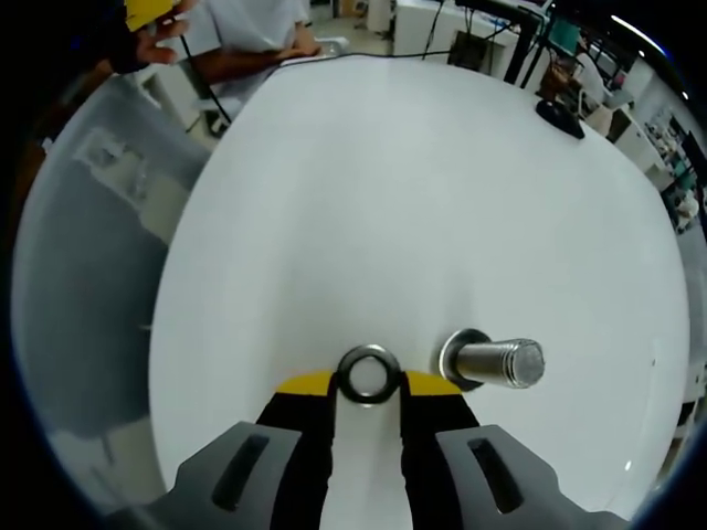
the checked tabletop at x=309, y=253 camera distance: Not in frame
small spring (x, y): No small spring visible
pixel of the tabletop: x=366, y=200
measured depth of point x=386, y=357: 5 inches
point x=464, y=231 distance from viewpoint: 6 inches
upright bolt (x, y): x=500, y=362
